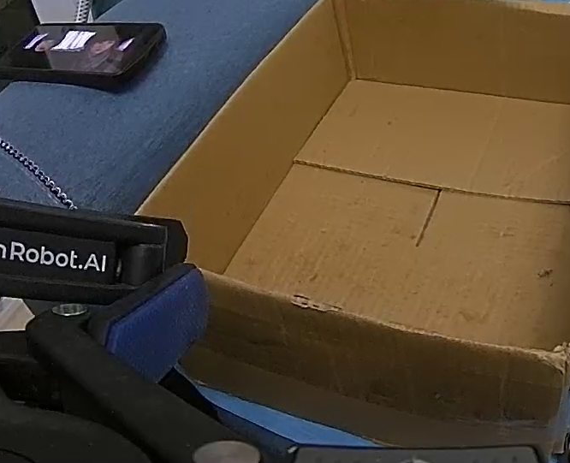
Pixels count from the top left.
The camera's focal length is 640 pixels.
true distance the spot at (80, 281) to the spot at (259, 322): 22.1 centimeters
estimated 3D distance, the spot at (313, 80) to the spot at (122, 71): 18.7 centimeters
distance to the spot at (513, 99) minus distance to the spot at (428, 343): 26.1 centimeters
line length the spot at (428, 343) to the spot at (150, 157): 27.2 centimeters
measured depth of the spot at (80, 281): 15.2 centimeters
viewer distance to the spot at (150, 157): 48.3 centimeters
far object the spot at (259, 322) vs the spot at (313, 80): The spot at (313, 80)
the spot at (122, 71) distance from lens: 47.3 centimeters
